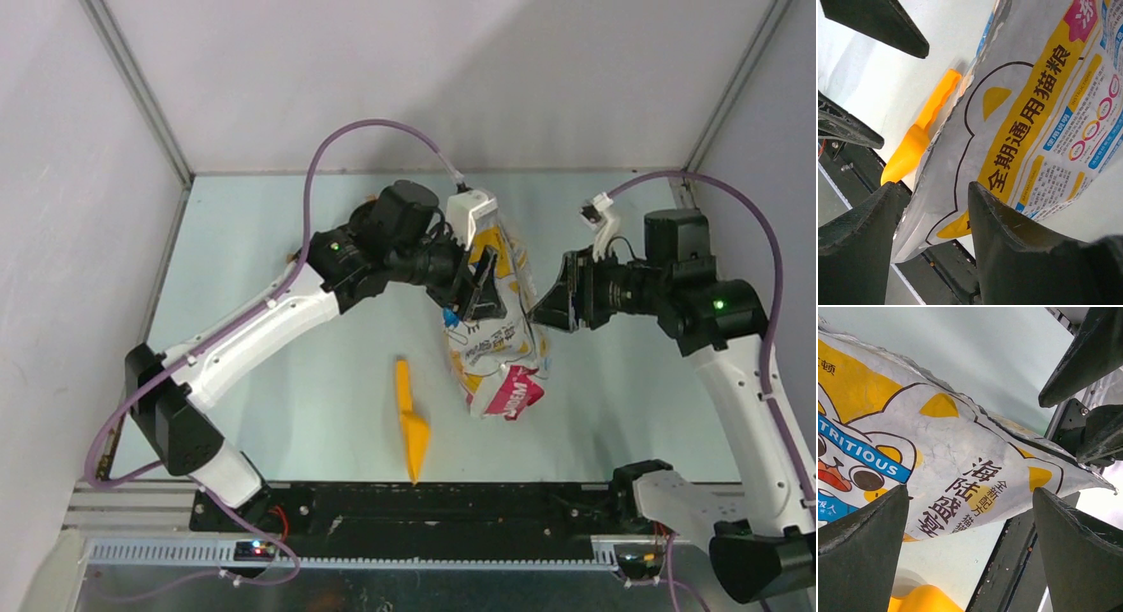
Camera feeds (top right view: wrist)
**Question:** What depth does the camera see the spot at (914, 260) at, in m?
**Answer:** roughly 0.468 meters

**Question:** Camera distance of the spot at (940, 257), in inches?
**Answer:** roughly 17.8 inches

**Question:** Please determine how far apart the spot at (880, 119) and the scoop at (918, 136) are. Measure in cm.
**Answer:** roughly 13.6 centimeters

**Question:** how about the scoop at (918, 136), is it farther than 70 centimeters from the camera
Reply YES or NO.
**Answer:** NO

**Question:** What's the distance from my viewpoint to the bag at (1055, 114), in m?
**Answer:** roughly 0.211 meters

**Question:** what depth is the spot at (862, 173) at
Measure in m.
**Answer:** roughly 0.533 meters

